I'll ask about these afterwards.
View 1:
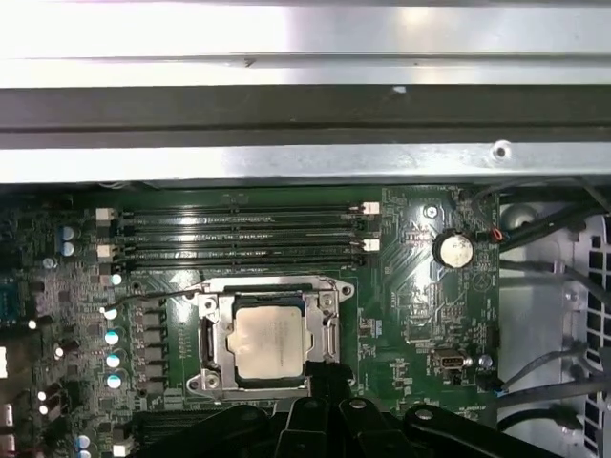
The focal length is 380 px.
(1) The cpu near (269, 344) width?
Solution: Around 0.045 m
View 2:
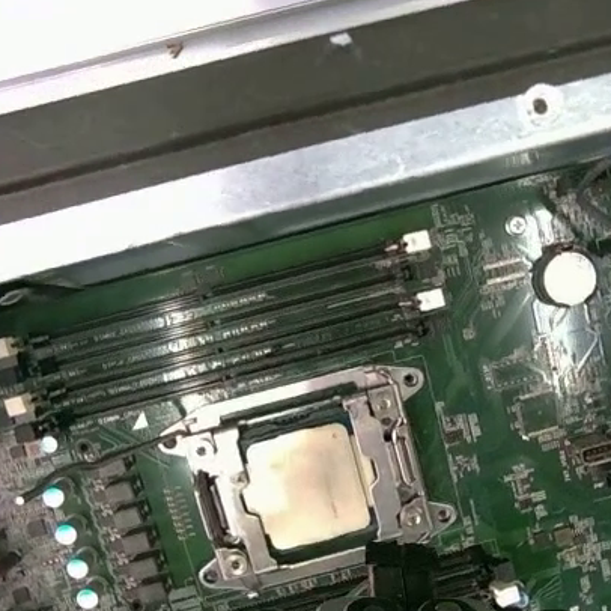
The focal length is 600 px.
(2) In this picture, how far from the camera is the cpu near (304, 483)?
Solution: Around 0.225 m
